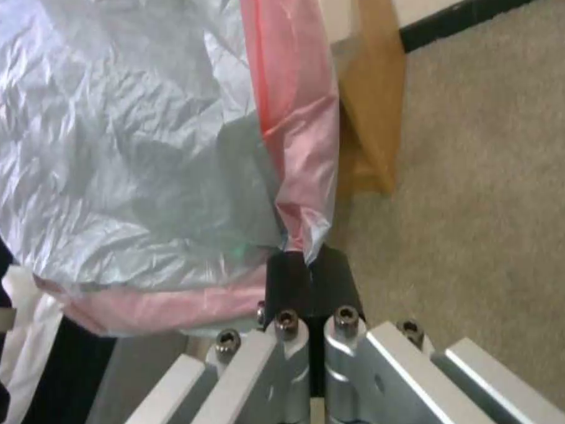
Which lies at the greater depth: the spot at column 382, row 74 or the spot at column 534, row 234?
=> the spot at column 382, row 74
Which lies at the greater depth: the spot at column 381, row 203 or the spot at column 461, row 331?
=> the spot at column 381, row 203
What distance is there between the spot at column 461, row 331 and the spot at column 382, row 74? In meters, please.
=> 0.402 metres
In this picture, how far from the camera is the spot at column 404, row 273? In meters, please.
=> 0.568 metres
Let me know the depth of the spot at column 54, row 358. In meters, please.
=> 0.498 metres
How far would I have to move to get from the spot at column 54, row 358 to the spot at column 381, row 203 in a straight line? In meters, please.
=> 0.645 metres
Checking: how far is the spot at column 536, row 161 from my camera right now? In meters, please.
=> 0.501 metres
